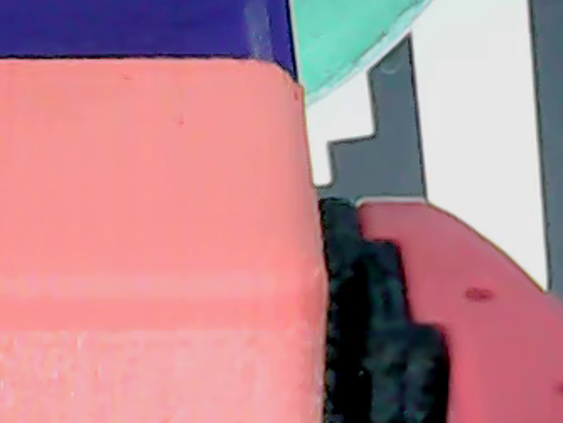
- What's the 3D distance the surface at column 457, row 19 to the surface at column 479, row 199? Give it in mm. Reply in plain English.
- 16mm or so.
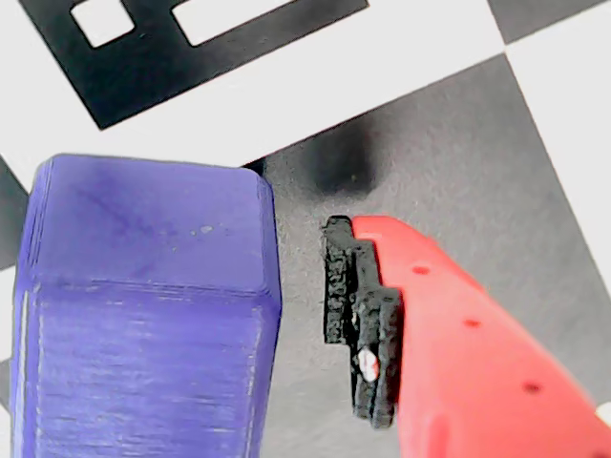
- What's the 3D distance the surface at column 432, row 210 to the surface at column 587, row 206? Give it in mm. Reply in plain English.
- 35mm or so.
